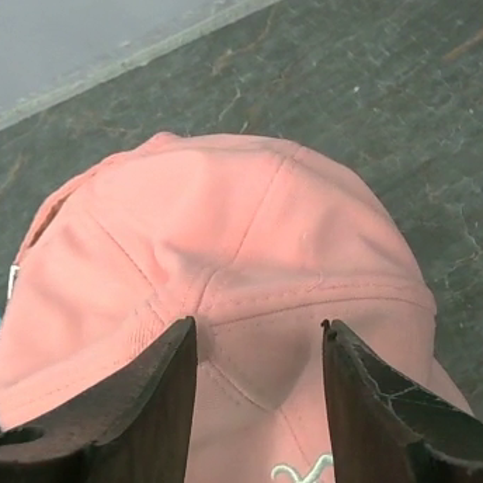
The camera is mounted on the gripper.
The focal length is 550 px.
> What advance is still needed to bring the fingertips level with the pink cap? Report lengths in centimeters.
Around 3.3 cm to go.
